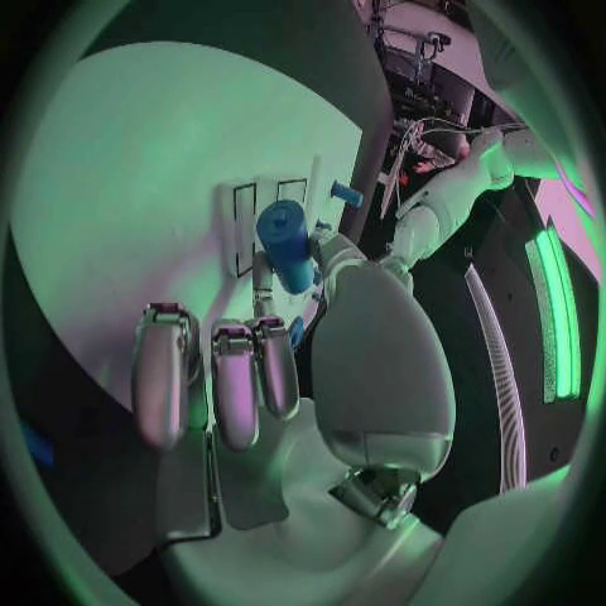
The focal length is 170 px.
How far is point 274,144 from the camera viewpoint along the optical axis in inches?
4.30

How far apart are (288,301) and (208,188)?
194 millimetres

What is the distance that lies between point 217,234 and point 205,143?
4.9 cm

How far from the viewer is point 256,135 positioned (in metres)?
0.093

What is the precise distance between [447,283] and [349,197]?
2.473 meters

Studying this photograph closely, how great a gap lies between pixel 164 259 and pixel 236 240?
0.048m

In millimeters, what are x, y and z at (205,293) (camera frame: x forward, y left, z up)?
(117, 70, 5)

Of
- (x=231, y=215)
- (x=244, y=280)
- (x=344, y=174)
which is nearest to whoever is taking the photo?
(x=231, y=215)

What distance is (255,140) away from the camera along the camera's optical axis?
9.4 cm

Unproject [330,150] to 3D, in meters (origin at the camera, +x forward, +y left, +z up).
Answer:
(0.178, -0.038, 0.150)

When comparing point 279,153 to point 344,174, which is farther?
point 344,174

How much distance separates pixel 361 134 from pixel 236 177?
0.273 m

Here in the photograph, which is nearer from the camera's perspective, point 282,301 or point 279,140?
point 279,140

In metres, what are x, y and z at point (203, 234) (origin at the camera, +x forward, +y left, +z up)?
(0.095, 0.060, 0.034)

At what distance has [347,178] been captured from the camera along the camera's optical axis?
26.4cm

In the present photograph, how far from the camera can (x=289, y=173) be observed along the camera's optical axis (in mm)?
140

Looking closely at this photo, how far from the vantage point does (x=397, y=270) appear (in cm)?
30.9

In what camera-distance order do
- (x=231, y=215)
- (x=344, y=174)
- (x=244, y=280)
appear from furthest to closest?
(x=344, y=174)
(x=244, y=280)
(x=231, y=215)

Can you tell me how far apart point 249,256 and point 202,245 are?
0.125 ft

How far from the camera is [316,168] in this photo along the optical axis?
0.172 meters

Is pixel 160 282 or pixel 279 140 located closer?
pixel 160 282

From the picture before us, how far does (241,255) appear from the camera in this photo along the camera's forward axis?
12.1cm

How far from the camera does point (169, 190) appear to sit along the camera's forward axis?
65 millimetres
